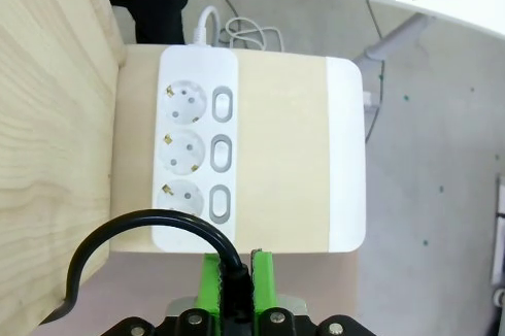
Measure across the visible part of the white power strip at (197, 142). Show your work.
True size ≈ 6.8 cm
Endpoints: (155, 141), (236, 143)
Apparent size = √((236 - 155)² + (143 - 141)²) = 81 px
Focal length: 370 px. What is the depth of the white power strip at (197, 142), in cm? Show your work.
Distance from the camera = focal length · true size / apparent size = 370 · 6.8 / 81 = 31.1 cm
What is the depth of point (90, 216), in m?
0.256
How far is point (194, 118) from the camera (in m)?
0.310
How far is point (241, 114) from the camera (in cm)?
35.6
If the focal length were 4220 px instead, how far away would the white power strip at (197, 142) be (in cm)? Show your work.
Distance from the camera = focal length · true size / apparent size = 4220 · 6.8 / 81 = 354.3 cm
